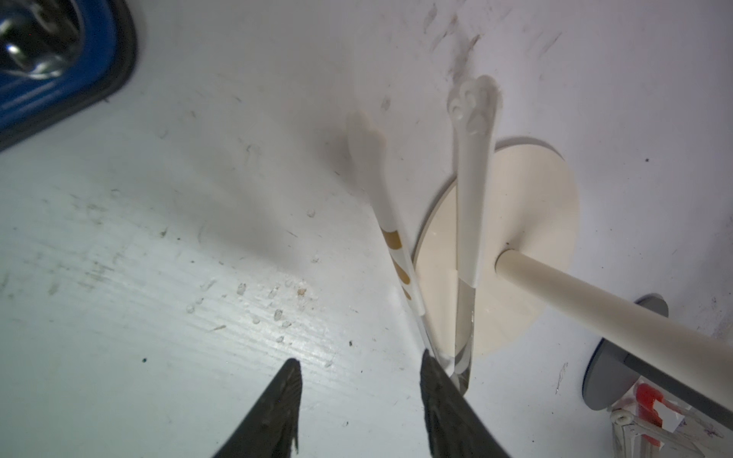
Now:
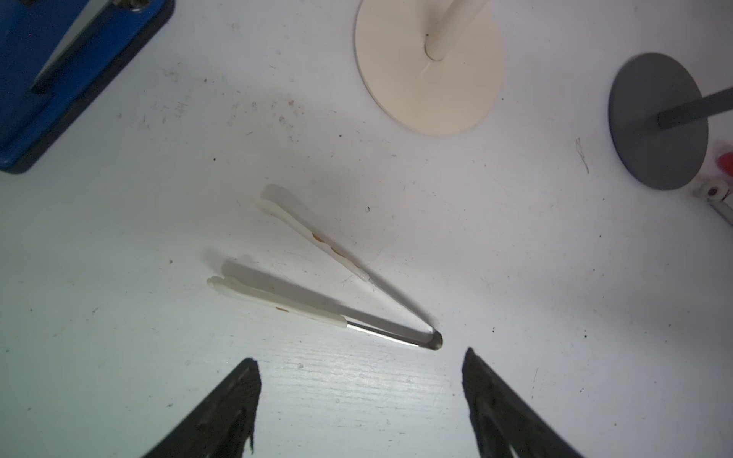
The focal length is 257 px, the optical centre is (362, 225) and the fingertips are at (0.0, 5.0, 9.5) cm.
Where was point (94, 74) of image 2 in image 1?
out of view
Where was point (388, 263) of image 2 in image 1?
out of view
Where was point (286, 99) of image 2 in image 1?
[297, 285]
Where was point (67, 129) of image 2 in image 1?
out of view
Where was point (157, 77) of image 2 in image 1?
[57, 208]
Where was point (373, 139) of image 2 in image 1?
[389, 350]
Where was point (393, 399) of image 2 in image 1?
out of view
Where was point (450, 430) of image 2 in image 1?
out of view
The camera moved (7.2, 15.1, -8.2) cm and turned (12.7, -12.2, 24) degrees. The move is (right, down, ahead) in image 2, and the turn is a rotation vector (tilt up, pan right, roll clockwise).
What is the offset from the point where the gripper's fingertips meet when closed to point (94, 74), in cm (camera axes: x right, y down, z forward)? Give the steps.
Same point in image 1: out of view, so can't triangulate
Depth ≈ 16.4 cm
Right of the camera ≈ -17.2 cm
Down from the camera ≈ -9.1 cm
Offset = (right, down, depth) − fingertips = (-17.2, -9.1, 16.4) − (0.0, 5.0, 9.5) = (-17.2, -14.1, 6.9) cm
Between the fingers? no
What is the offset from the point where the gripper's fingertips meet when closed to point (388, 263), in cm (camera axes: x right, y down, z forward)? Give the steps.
Same point in image 1: out of view, so can't triangulate
Depth ≈ 21.2 cm
Right of the camera ≈ 2.2 cm
Down from the camera ≈ 2.9 cm
Offset = (right, down, depth) − fingertips = (2.2, 2.9, 21.2) − (0.0, 5.0, 9.5) = (2.2, -2.1, 11.7) cm
Between the fingers? no
